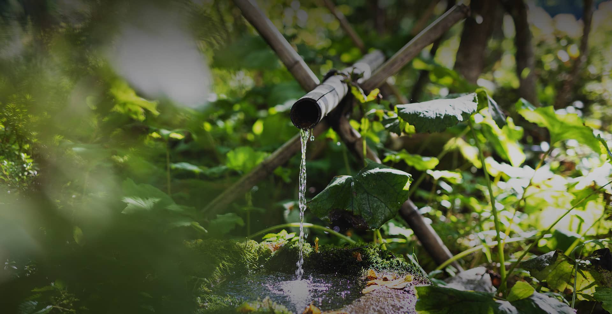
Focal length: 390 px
**Question:** How long does the thin green stem at (492, 207) measure from end to end? Answer in a sentence.
**Answer:** It's 0.360 m long.

**Question:** How far is it from the wooden stake at (416, 46) over to the large green leaf at (363, 196)? Answer in a sentence.
**Answer:** It's about 0.518 m.

**Question:** I'm curious how wide the wooden stake at (416, 46) is. Tell me briefly.
**Answer:** Approximately 0.040 m.

